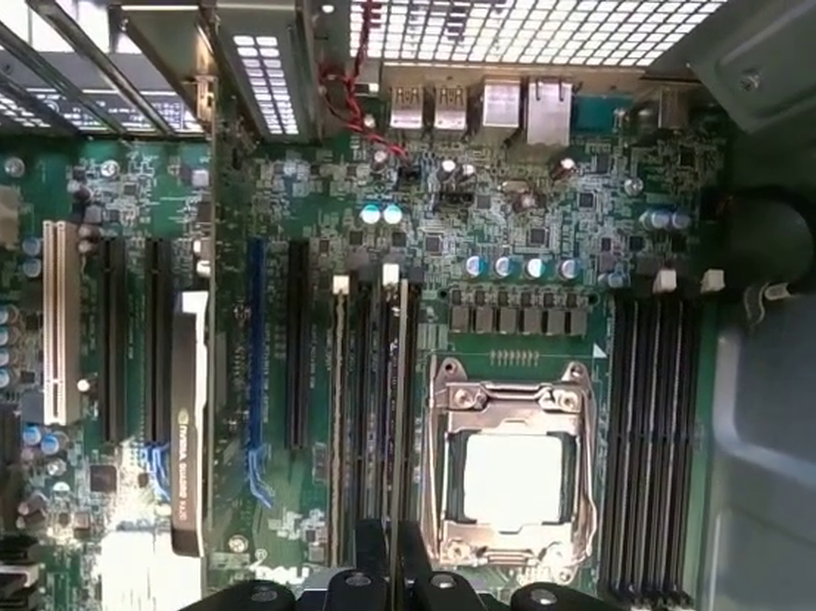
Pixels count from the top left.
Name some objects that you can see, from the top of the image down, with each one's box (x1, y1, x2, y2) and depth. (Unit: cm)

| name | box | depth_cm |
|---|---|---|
| red wire | [320, 0, 407, 159] | 24.0 |
| black RAM slot | [97, 237, 128, 443] | 24.5 |
| black RAM slot | [144, 239, 174, 445] | 24.7 |
| blue expansion slot | [246, 239, 271, 506] | 24.8 |
| black RAM slot | [286, 240, 312, 451] | 25.3 |
| black RAM slot | [348, 275, 376, 518] | 25.8 |
| black RAM slot | [392, 283, 421, 521] | 25.6 |
| black RAM slot | [365, 289, 399, 517] | 25.8 |
| black RAM slot | [328, 292, 356, 565] | 25.9 |
| black RAM slot | [599, 297, 701, 605] | 25.7 |

